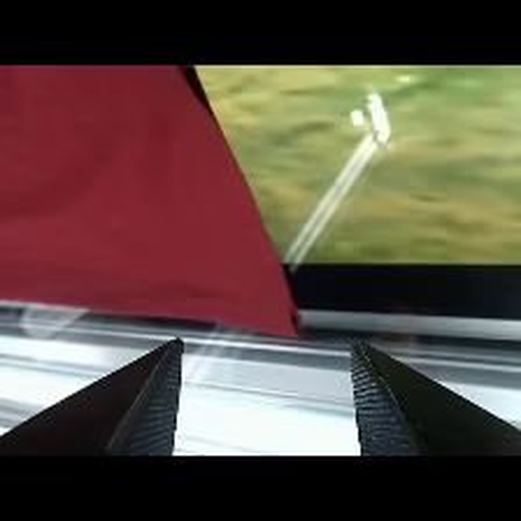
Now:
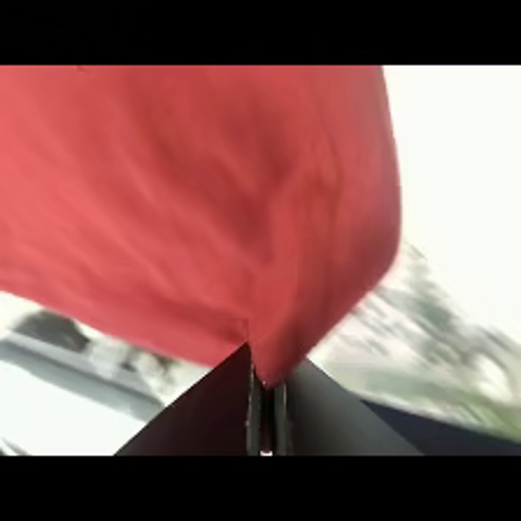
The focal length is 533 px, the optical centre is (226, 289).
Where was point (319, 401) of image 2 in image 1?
on the gripper
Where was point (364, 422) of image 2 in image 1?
on the gripper
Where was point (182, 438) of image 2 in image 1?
on the gripper
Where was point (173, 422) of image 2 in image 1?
on the gripper
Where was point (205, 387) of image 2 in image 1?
on the gripper
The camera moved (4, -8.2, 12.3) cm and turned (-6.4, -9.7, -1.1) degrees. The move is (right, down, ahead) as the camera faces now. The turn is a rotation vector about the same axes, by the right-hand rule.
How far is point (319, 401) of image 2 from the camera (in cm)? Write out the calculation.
Match in image 1: it moves with the camera, so can't triangulate
Estimated depth ≈ 12.8 cm
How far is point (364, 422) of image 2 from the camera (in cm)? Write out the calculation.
Match in image 1: it moves with the camera, so can't triangulate
Estimated depth ≈ 11.6 cm
